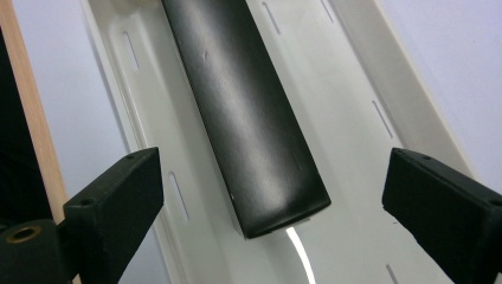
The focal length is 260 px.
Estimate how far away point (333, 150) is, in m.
0.20
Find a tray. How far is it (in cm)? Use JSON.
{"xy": [355, 178], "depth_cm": 20.0}
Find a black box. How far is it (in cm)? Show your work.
Location: (255, 129)
Edge pixels: (202, 121), (284, 92)
Apparent span = √((284 − 202)² + (121 − 92)²) = 87 px
Real span ≈ 4.7 cm
Depth = focal length × real span / apparent span = 260 × 4.7 / 87 = 14.0 cm
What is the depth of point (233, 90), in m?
0.14
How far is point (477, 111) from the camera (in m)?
0.24
